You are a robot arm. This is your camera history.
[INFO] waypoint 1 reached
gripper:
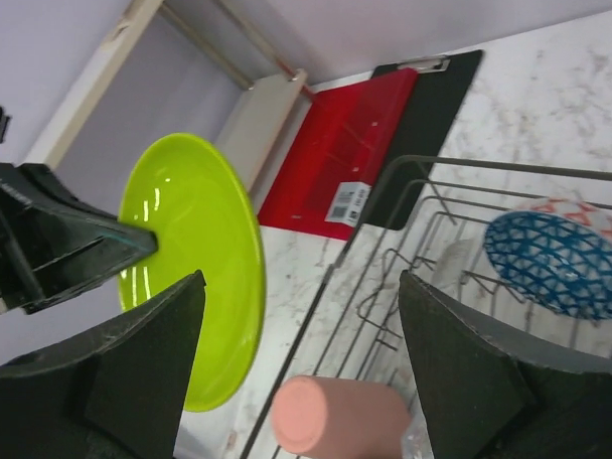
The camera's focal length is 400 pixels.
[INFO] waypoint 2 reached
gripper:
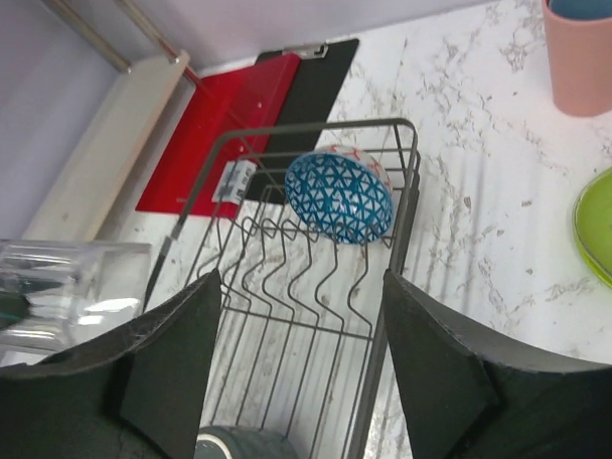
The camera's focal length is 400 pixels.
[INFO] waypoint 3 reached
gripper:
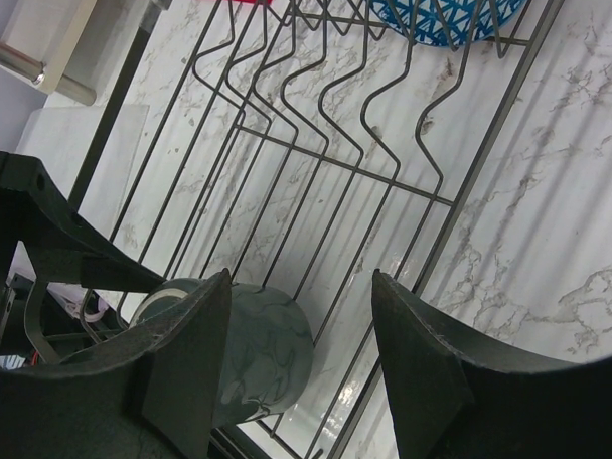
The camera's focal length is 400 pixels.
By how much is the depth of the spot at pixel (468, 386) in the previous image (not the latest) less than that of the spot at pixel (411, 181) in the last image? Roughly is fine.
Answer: 207 mm
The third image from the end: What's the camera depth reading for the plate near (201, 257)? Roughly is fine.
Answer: approximately 233 mm
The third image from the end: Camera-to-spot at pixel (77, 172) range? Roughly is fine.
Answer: approximately 725 mm
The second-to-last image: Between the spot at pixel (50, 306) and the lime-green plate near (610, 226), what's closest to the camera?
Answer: the spot at pixel (50, 306)
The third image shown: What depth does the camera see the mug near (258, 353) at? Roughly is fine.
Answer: approximately 220 mm
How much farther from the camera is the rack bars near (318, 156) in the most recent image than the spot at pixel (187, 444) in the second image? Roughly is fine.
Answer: 215 mm
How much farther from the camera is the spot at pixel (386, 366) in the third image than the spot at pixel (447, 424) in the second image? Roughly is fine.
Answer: 38 mm
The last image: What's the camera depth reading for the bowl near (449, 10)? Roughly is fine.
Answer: approximately 262 mm
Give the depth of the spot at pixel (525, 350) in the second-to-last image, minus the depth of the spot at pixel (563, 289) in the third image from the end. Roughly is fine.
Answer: -275 mm
